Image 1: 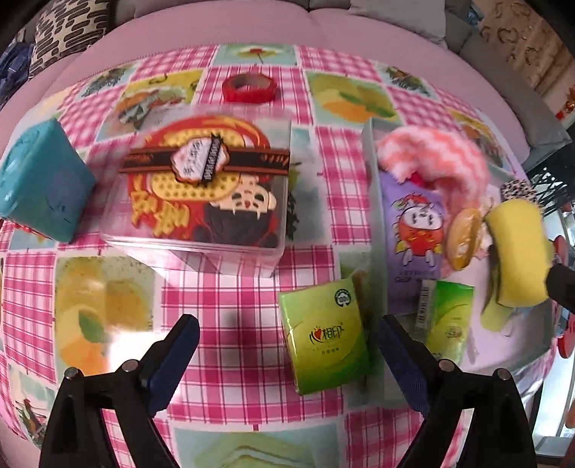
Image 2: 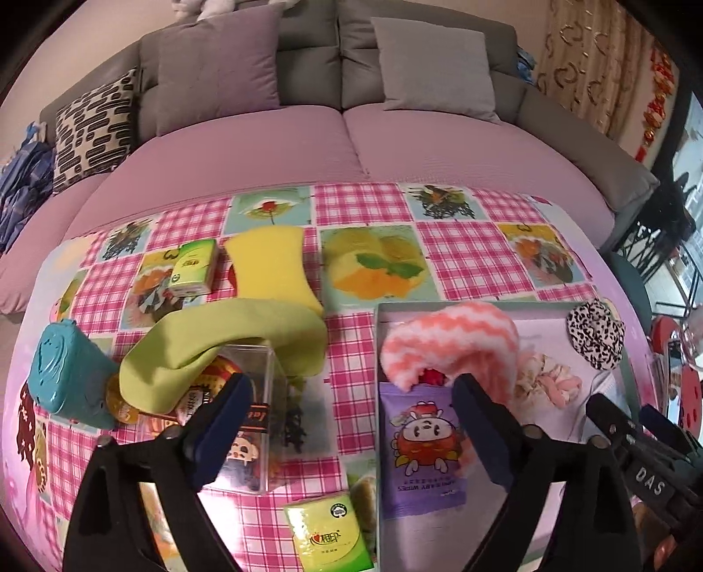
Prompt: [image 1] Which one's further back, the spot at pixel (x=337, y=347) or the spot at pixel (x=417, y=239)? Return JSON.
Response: {"result": "spot at pixel (x=417, y=239)"}

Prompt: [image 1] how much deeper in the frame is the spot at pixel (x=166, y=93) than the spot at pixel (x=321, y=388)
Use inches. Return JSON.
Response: {"result_in": 4.1}

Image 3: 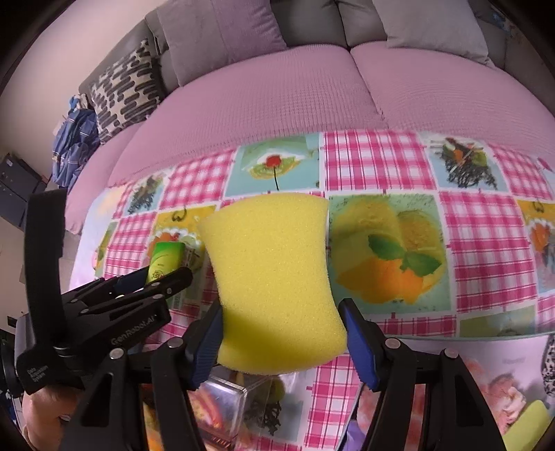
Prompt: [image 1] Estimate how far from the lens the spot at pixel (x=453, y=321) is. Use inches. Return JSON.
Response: {"result_in": 4.9}

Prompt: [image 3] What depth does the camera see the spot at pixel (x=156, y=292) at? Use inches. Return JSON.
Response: {"result_in": 5.4}

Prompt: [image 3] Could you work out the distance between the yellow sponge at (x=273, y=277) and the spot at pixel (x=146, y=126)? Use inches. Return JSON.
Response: {"result_in": 29.1}

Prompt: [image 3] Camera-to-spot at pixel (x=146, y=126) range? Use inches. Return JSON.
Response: {"result_in": 20.7}

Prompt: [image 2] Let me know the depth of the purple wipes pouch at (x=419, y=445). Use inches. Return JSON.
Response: {"result_in": 6.4}

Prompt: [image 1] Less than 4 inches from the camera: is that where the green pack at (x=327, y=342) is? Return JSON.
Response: {"result": false}

